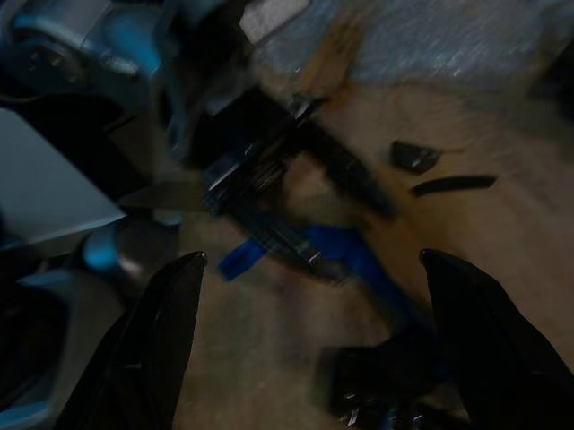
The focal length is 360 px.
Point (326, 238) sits 225 millimeters from the camera.
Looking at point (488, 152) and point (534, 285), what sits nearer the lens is point (534, 285).
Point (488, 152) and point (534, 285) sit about 95 millimeters from each other.
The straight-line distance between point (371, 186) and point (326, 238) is 44 millimeters.
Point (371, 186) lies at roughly 203 millimeters from the camera.
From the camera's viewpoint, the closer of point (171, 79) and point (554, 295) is point (171, 79).
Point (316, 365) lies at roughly 196 millimeters from the camera.
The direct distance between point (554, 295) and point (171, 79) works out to 220 millimeters.
